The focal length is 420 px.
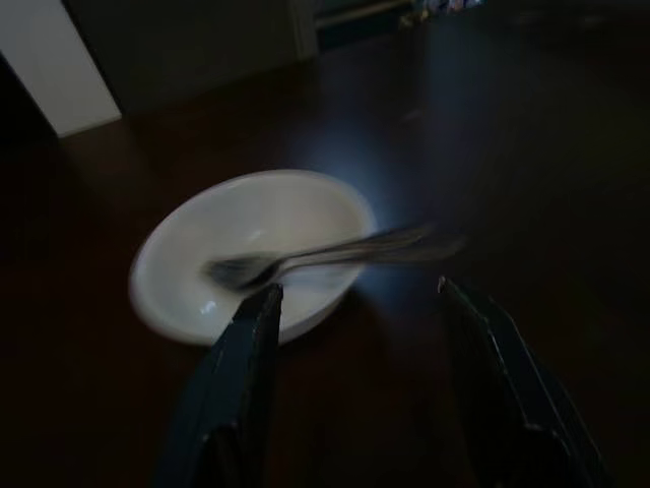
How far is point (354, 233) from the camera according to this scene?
24.1cm

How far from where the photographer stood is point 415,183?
13.02 inches

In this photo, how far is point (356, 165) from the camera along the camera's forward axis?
0.366m

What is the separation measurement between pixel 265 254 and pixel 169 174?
7.78 inches

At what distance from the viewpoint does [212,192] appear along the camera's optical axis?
282mm

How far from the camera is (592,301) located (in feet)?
0.735

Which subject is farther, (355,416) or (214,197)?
(214,197)

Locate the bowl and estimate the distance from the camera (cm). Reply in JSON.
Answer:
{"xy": [249, 249], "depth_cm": 28.2}

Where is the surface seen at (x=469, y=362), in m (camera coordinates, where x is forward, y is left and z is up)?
(0.086, -0.030, -0.026)

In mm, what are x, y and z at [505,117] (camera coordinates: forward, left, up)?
(390, -172, 115)

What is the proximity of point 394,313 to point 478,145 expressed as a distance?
0.201 meters

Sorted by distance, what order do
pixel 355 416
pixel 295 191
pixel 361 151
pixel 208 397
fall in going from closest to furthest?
1. pixel 208 397
2. pixel 355 416
3. pixel 295 191
4. pixel 361 151

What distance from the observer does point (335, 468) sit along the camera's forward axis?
0.179m

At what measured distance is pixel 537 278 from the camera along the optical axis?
0.241 m

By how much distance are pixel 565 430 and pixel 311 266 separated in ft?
0.643

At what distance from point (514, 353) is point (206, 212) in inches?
9.38

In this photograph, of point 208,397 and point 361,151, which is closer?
point 208,397

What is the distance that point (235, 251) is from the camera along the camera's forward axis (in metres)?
0.281
